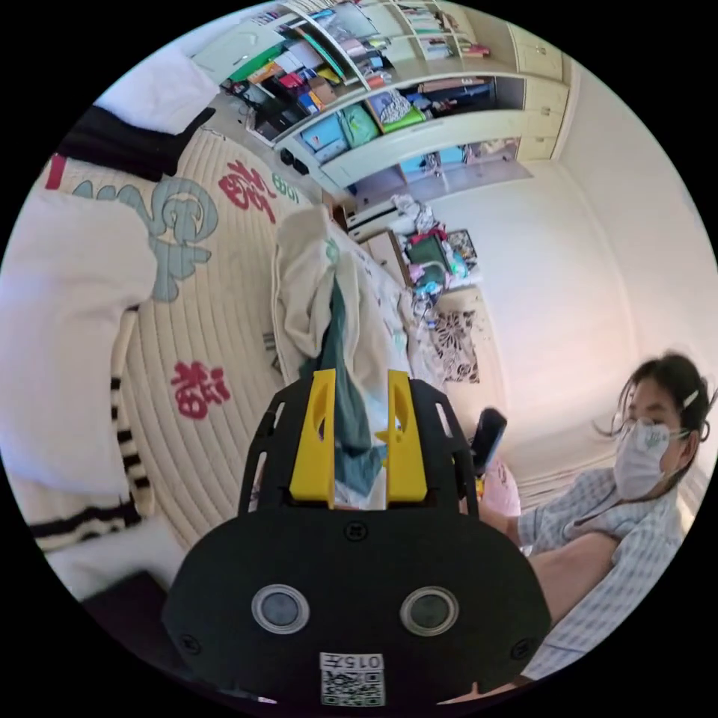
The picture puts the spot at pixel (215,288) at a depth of 0.17 meters.
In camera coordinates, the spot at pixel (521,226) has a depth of 1.47 meters.
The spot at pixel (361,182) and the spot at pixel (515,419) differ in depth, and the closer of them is the spot at pixel (515,419).
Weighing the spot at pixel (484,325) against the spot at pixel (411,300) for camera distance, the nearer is the spot at pixel (411,300).
